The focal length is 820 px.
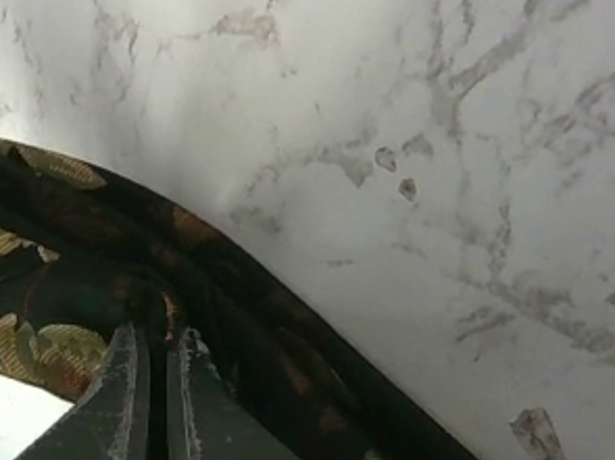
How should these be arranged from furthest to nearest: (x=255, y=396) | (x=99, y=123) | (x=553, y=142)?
(x=99, y=123) → (x=255, y=396) → (x=553, y=142)

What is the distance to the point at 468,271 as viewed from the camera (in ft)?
0.375

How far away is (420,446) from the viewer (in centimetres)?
12.5

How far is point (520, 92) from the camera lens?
10.2 cm

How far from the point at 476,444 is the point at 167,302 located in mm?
54

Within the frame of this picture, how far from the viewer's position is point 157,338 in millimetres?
133

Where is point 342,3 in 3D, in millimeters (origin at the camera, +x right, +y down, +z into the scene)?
(5, -32, 118)

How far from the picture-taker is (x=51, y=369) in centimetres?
14.4

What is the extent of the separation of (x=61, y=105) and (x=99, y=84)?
21 millimetres

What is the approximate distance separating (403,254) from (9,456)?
229 mm

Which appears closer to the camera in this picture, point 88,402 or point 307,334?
point 88,402

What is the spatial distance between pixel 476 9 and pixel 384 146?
2.4 centimetres

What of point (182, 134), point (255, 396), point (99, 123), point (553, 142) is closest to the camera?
point (553, 142)

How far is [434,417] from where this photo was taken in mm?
126

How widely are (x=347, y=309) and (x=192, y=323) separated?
2.7cm

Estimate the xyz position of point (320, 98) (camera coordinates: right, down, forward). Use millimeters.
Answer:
(2, -20, 127)

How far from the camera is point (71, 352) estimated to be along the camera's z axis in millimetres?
141

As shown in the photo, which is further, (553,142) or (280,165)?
(280,165)

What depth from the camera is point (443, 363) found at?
0.122 m

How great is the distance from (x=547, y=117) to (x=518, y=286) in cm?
2.2

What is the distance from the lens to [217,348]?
0.456ft

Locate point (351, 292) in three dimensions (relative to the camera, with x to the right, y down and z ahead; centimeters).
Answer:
(0.7, 1.0, 13.2)

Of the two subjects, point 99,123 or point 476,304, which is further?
point 99,123
